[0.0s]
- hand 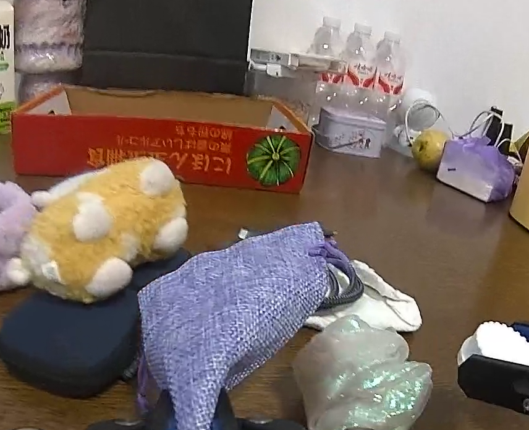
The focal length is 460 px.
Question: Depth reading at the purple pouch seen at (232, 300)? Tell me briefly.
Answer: 15.3 cm, roughly.

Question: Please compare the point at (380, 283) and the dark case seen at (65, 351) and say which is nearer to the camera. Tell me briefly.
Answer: The dark case seen at (65, 351) is closer to the camera.

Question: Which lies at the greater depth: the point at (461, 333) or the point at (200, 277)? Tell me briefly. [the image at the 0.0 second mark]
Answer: It would be the point at (461, 333).

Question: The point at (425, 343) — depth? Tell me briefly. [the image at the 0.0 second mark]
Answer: Roughly 29.2 cm from the viewpoint.

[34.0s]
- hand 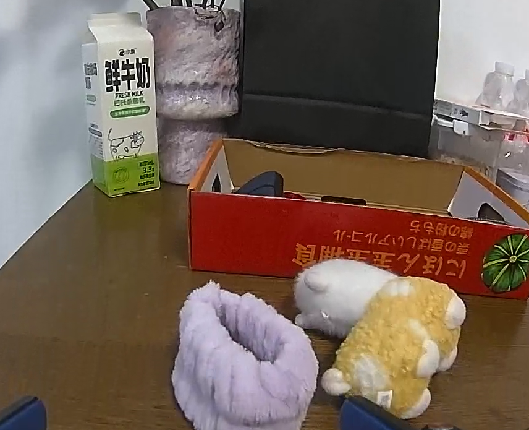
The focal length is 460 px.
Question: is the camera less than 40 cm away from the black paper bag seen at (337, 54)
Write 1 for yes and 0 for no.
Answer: 0

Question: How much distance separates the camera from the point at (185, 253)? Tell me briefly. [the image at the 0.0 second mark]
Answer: About 30.1 cm.

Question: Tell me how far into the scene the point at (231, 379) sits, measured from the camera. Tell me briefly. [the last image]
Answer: 19.3 cm or so.

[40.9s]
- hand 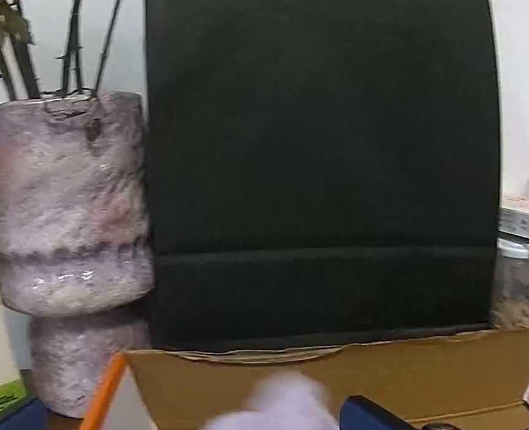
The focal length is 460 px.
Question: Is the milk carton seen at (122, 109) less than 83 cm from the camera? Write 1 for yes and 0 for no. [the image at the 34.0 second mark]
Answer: 1

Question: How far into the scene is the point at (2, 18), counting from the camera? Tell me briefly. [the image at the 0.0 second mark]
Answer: Roughly 56.5 cm.

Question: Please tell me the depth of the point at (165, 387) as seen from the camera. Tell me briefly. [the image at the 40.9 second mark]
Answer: The point at (165, 387) sits about 28.2 cm away.

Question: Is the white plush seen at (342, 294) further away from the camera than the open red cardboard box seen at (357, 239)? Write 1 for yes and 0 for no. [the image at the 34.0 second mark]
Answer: 0

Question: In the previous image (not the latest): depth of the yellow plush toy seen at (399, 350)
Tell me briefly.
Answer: It's roughly 22.2 cm from the lens.

